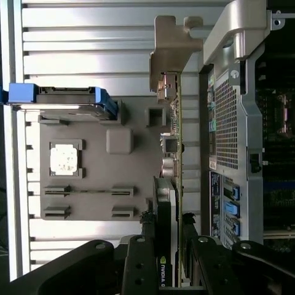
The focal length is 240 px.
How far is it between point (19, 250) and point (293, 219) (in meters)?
0.471

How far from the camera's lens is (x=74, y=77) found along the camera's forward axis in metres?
0.414

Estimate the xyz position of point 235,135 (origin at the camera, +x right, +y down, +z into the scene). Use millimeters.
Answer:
(101, -14, 274)

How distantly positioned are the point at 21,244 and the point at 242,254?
436 millimetres

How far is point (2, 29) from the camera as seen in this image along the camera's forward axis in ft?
1.357

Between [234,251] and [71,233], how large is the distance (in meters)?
0.376

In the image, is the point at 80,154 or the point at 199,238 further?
the point at 80,154

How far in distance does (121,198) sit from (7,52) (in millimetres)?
312

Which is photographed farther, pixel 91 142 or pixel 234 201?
pixel 91 142

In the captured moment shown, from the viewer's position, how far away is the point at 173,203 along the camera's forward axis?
0.448 feet

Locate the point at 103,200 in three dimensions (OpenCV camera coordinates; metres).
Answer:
(-0.073, 0.088, 0.406)

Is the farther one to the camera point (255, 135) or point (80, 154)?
point (80, 154)

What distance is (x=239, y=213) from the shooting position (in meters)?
0.266

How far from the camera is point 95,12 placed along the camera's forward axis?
0.411 m

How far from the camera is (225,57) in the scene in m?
0.314

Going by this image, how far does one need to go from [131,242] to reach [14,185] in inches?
14.96

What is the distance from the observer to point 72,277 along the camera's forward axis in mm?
84

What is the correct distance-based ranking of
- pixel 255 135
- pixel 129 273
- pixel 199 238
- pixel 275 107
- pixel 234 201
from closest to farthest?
pixel 129 273
pixel 199 238
pixel 255 135
pixel 234 201
pixel 275 107

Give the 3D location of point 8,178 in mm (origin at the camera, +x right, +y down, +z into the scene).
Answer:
(-235, 52, 413)

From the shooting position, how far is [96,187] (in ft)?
1.336

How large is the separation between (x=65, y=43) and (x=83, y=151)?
0.185 meters

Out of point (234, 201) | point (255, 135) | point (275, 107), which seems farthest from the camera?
point (275, 107)

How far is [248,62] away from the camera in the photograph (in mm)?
258
